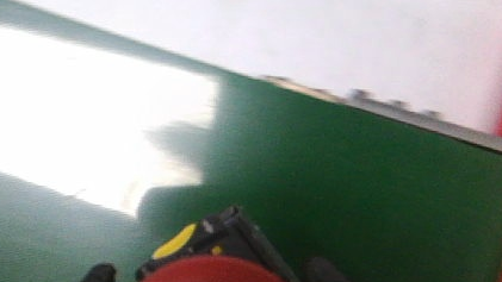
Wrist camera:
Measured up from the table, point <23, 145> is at seven centimetres.
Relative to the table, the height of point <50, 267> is seven centimetres.
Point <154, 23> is zero centimetres above the table.
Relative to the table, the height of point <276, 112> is seven centimetres.
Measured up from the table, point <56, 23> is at seven centimetres.
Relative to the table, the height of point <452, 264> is seven centimetres.
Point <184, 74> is seven centimetres above the table.
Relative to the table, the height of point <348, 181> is seven centimetres.
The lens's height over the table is twenty-eight centimetres.
